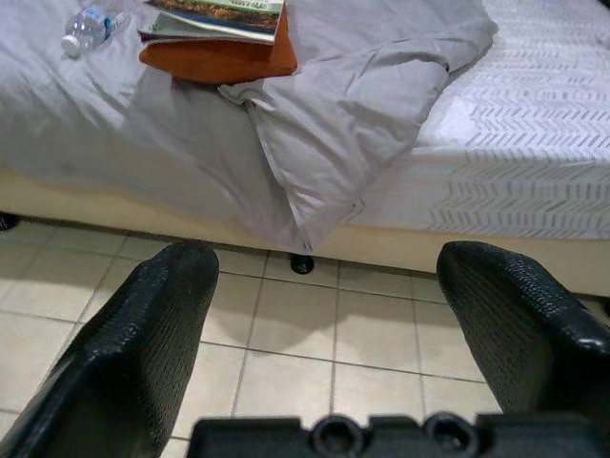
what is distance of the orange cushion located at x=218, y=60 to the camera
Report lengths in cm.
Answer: Depth: 58.7 centimetres.
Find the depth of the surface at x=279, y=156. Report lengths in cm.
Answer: About 59.9 centimetres from the camera.
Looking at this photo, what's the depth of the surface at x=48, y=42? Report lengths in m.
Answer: Depth: 0.706 metres.
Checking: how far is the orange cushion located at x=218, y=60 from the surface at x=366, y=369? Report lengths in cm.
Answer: Straight line: 64.0 centimetres.
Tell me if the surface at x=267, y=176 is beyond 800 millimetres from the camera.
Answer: No
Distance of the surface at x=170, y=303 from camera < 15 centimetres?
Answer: Yes
